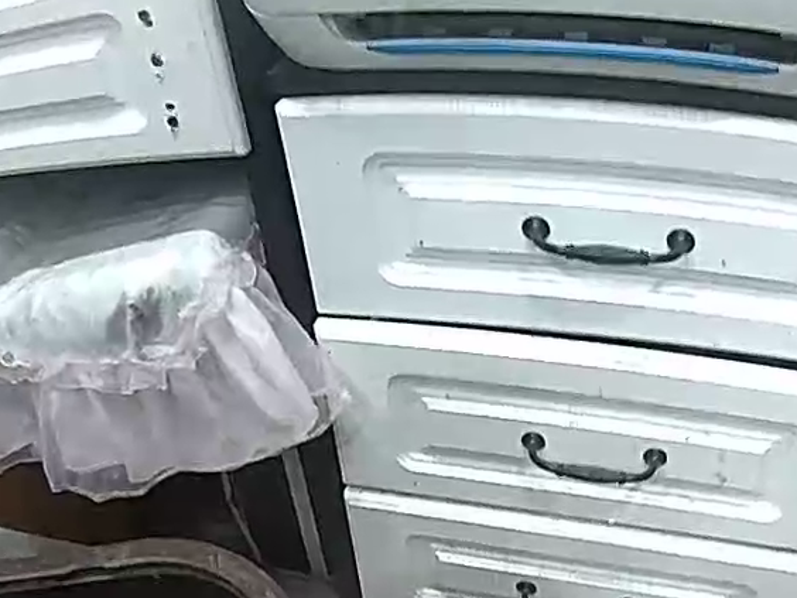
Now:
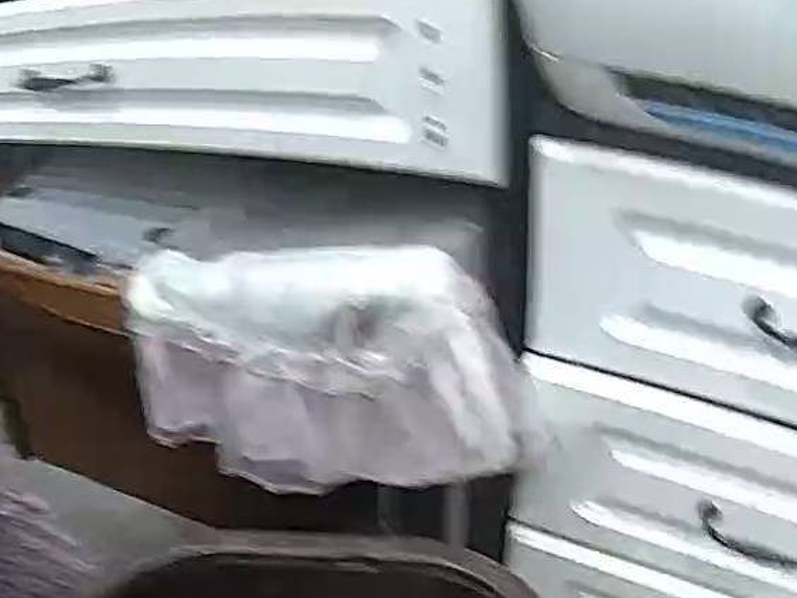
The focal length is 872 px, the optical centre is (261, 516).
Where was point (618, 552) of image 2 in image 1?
[454, 497]
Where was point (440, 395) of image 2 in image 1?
[234, 375]
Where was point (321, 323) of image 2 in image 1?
[105, 326]
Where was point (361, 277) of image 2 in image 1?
[133, 274]
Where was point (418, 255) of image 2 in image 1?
[185, 240]
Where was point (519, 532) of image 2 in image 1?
[353, 495]
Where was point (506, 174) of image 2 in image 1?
[247, 142]
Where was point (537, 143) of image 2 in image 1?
[280, 105]
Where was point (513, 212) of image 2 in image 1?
[280, 179]
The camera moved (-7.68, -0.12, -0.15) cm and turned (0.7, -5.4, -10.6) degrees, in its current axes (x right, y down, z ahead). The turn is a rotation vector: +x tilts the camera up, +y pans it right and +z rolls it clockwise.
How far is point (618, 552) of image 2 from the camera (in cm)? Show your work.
Match in image 1: (454, 497)
Lens distortion: too large to triangulate
Estimated depth ≈ 69.3 cm
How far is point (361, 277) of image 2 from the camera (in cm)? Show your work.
Match in image 1: (133, 274)
Lens distortion: too large to triangulate
Estimated depth ≈ 64.1 cm
